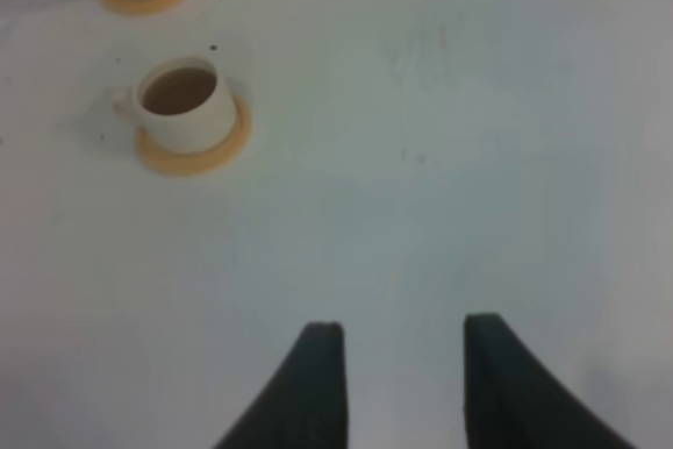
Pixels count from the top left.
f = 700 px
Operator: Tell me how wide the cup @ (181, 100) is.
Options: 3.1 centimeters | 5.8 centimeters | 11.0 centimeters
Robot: 5.8 centimeters
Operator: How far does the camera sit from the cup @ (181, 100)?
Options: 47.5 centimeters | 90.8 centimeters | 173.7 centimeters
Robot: 47.5 centimeters
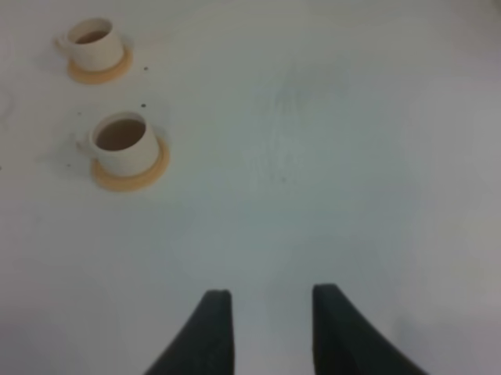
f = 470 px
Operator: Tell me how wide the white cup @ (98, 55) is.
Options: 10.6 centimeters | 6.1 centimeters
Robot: 6.1 centimeters
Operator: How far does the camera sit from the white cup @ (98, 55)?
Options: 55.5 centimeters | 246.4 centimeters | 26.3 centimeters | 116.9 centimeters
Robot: 55.5 centimeters
